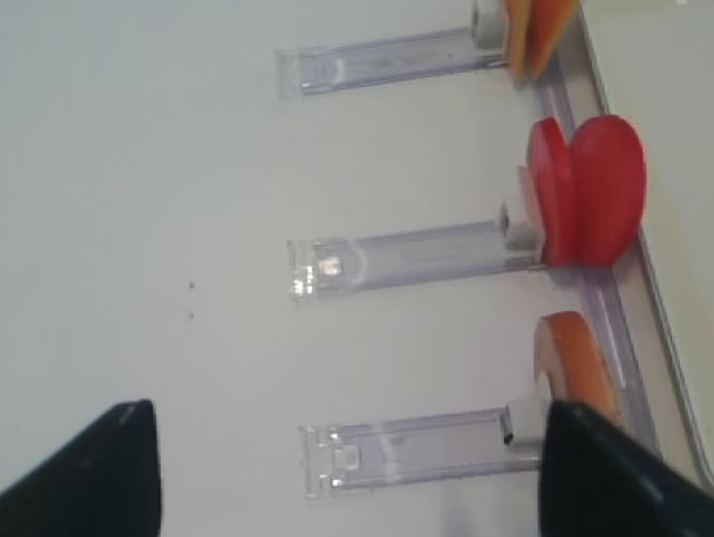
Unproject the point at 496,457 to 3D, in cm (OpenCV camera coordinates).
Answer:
(7.3, 9.9, 40.1)

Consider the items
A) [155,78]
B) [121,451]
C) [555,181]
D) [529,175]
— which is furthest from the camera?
[155,78]

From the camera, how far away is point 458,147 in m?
0.480

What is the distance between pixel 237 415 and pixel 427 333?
0.381 feet

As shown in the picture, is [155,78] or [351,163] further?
[155,78]

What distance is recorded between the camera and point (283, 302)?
44.8 cm

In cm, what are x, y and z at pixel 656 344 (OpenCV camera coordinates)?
(16.2, 4.1, 41.8)

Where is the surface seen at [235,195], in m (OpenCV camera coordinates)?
(-0.078, -0.046, 0.481)

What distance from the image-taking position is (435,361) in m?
0.425

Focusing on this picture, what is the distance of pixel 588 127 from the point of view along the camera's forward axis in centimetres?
40.9

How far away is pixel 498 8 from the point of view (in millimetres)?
466

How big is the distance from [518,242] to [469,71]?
0.460ft

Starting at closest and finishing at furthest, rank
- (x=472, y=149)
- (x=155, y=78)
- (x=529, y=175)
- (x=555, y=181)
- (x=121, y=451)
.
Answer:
(x=121, y=451) < (x=555, y=181) < (x=529, y=175) < (x=472, y=149) < (x=155, y=78)

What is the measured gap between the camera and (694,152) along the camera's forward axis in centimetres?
46.2

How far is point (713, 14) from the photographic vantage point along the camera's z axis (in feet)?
1.637

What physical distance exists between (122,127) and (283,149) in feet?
0.375

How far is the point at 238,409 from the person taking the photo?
0.424m

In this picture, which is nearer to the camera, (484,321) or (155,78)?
(484,321)

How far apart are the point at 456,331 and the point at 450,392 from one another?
0.115ft

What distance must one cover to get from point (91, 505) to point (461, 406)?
1.099 feet

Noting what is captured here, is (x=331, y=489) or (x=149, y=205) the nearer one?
(x=331, y=489)

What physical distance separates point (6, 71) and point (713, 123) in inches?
18.82

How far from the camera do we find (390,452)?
40.6 cm
